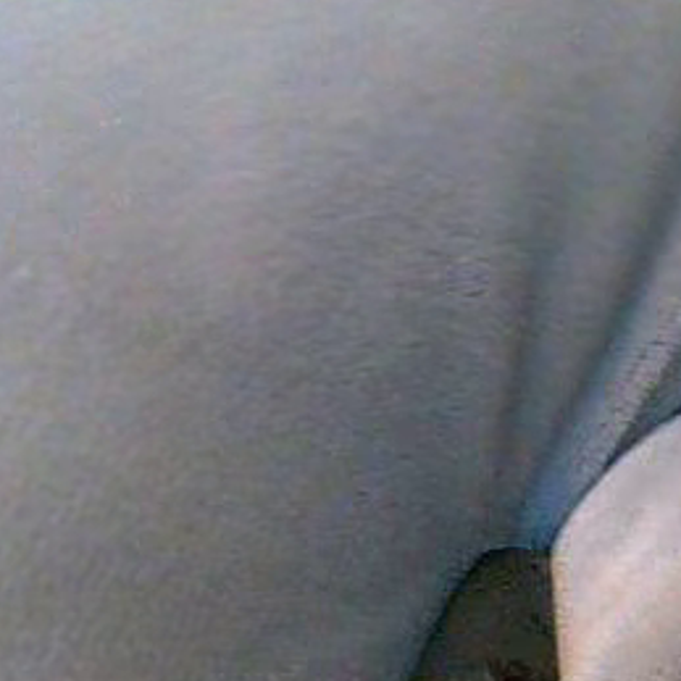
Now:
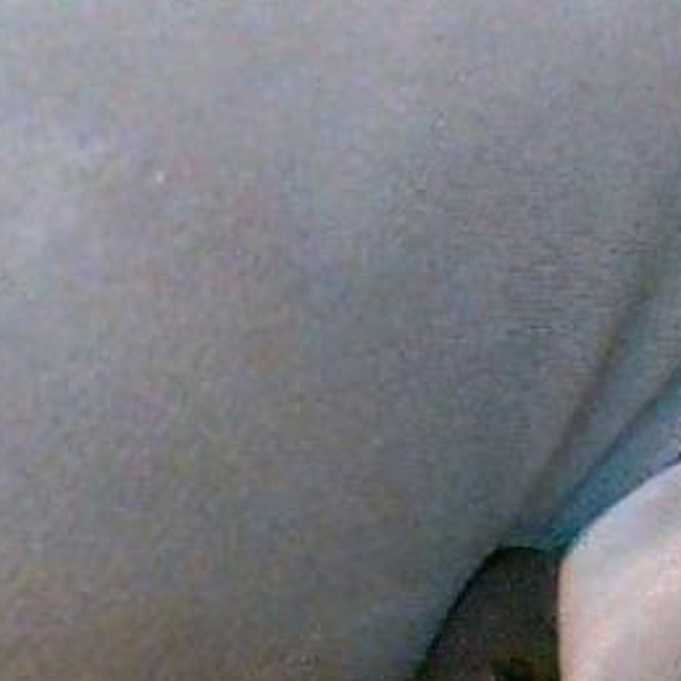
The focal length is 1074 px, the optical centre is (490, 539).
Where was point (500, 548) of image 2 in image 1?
moved
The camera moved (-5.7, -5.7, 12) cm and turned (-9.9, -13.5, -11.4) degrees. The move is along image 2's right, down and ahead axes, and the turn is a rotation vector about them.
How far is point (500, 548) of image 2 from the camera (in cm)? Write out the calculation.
Same point in image 1: it moved, so can't triangulate
Depth by eye ≈ 8.5 cm
